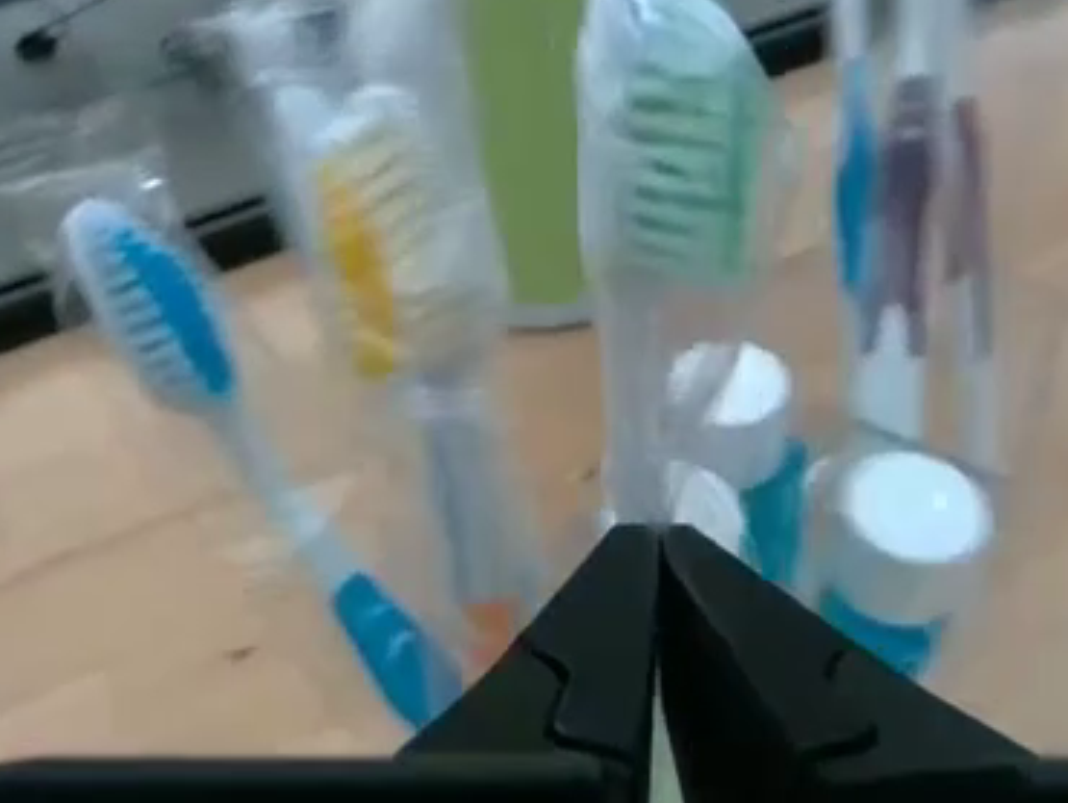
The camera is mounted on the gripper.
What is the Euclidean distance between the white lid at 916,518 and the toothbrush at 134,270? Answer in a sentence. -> Taking depth into account, the white lid at 916,518 and the toothbrush at 134,270 are 120 millimeters apart.
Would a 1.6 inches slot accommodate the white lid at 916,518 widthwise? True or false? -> True
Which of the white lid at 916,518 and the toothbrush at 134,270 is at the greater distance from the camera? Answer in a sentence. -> Of the pair the white lid at 916,518 and the toothbrush at 134,270, the one farther out is the white lid.
